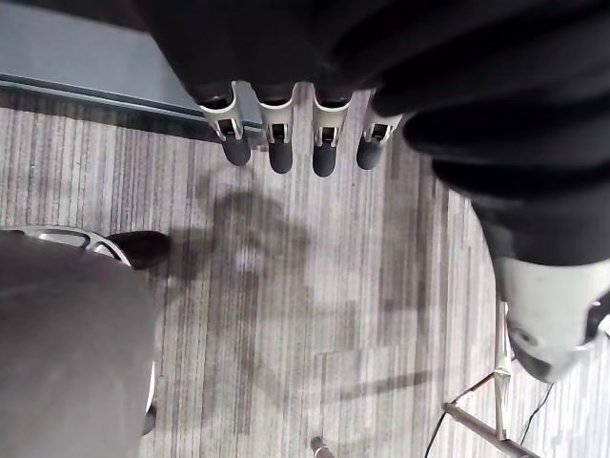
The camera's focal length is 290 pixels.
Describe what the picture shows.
A robot's dark hand with pale finger joints hangs above a streaked grey floor, with a grey rounded object at the left and thin metal legs at the lower right.

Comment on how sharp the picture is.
The image is somewhat soft and grainy, with little fine detail.

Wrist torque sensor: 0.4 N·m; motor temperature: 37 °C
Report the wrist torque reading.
The wrist torque reading is 0.4 N·m.

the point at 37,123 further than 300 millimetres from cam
Yes

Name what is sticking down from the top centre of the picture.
Robot fingers with dark tips

